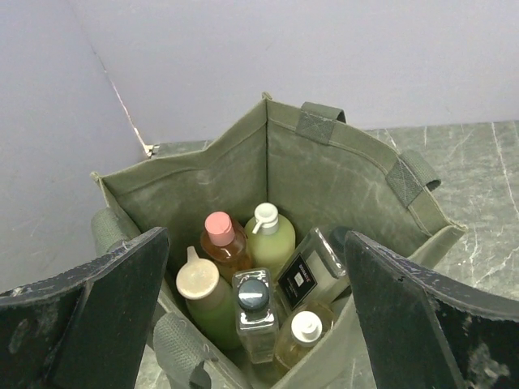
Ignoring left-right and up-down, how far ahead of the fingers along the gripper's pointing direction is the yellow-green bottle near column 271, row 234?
16 centimetres.
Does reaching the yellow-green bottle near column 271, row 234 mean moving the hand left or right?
Right.
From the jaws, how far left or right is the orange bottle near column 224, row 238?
Left by 4 centimetres.
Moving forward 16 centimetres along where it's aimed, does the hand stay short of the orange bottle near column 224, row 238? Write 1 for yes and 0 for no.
0
